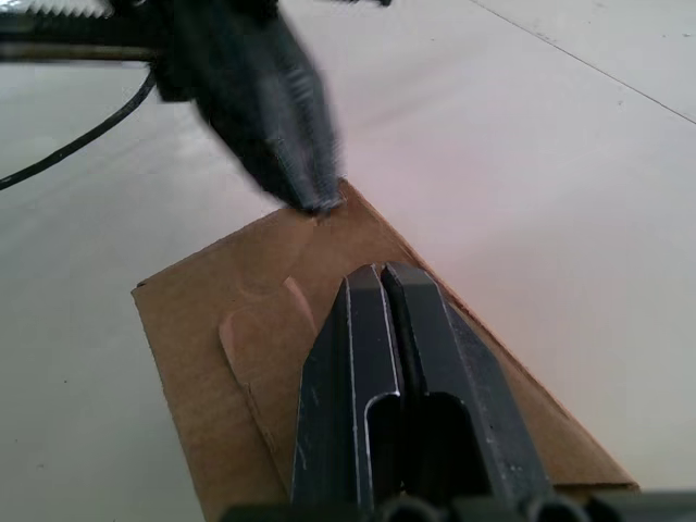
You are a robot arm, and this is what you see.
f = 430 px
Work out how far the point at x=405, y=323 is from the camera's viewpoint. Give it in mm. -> 72 millimetres
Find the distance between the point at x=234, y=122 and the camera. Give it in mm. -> 97 millimetres
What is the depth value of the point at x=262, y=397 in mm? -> 95 millimetres
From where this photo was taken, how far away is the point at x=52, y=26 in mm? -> 100 millimetres
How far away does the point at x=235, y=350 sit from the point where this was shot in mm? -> 104 millimetres
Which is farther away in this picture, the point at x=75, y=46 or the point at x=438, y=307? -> The point at x=75, y=46
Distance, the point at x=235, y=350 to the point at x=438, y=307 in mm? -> 54 millimetres
